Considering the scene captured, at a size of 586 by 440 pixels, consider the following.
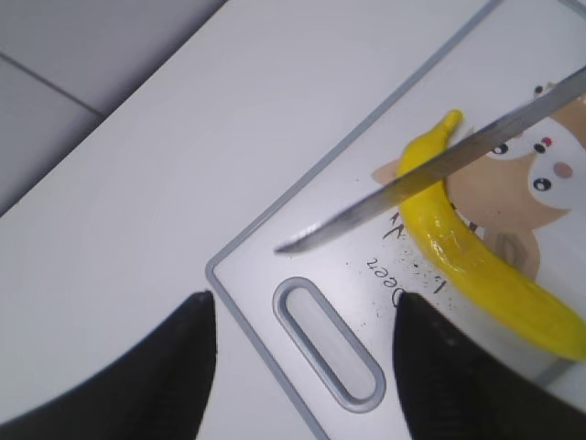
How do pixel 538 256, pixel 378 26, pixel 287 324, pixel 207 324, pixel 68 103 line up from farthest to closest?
pixel 68 103 > pixel 378 26 > pixel 287 324 > pixel 538 256 > pixel 207 324

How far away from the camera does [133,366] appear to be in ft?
0.268

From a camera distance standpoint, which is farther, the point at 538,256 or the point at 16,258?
the point at 16,258

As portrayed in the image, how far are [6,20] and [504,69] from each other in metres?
0.373

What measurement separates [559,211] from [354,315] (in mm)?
160

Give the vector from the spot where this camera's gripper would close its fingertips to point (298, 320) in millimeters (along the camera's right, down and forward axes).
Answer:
(1, 57, 229)

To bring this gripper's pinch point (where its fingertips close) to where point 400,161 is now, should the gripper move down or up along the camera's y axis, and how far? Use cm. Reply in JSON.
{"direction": "up", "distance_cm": 6.4}

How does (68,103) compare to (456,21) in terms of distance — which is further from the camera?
(68,103)

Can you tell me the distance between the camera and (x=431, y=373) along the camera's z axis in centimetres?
8.9

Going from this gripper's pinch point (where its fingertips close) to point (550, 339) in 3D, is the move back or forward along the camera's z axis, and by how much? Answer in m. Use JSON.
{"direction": "forward", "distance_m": 0.153}

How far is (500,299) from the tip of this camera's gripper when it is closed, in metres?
0.206

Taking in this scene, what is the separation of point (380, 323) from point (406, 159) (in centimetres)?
12.0

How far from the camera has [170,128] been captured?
41.9cm

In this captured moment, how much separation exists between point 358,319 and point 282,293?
0.061 meters

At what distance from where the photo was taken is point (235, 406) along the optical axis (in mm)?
349

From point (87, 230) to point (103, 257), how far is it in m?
0.033

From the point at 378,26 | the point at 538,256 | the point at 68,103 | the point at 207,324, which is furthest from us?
the point at 68,103

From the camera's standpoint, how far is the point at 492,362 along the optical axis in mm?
85

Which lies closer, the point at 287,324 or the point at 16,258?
the point at 287,324

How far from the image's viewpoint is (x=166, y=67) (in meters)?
0.434

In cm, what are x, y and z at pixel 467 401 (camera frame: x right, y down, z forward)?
(2.7, 3.1, 7.2)

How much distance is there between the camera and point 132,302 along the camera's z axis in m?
0.392

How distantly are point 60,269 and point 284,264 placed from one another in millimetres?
217

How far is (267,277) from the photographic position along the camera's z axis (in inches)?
14.18

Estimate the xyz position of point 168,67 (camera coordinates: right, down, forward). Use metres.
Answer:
(-0.121, -0.132, 0.433)

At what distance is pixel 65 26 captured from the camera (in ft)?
1.206

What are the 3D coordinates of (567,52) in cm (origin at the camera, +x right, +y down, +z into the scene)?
(19.9, -11.2, 33.2)
